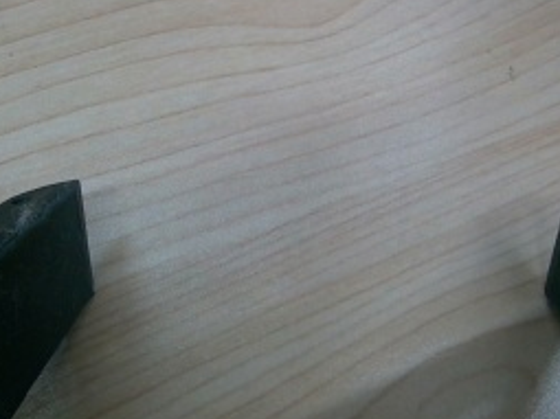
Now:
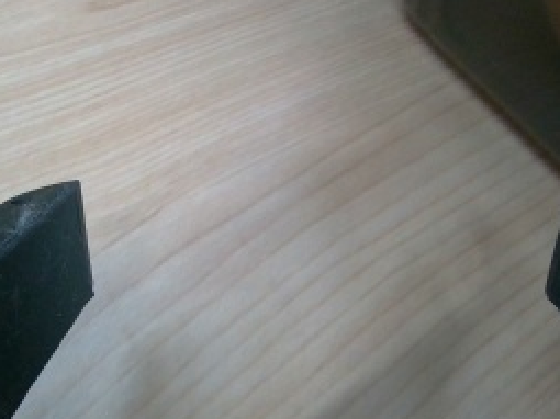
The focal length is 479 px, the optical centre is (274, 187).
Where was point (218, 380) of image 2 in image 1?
[501, 1]
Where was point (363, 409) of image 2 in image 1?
out of view
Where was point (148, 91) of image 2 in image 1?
out of view
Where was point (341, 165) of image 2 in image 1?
out of view
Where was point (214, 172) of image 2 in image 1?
out of view
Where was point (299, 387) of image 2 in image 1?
out of view
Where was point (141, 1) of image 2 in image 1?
out of view
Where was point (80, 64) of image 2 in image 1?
out of view
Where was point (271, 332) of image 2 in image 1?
out of view
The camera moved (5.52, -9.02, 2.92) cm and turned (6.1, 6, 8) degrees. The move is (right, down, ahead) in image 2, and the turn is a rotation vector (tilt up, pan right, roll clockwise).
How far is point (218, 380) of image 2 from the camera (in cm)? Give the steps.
Same point in image 1: (501, 1)
Lens distortion: small
Without the rotation = (501, 1) rotated by (-6.1, -6, -8) degrees = (413, 40)
Parallax in y = 40 - 380 = -340 px
Pixels from centre = 40 - 187 = -147 px
Depth = (focal length * move down - pixels from centre * move ahead) / parallax = (479 * (-9.02) - (-147) * 2.92) / (-340) = (-4320.58 - (-429.24)) / (-340) = -3891.34 / (-340) = 11.4 cm
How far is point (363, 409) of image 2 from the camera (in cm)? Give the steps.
Same point in image 1: out of view, so can't triangulate
Depth ~ 11.1 cm
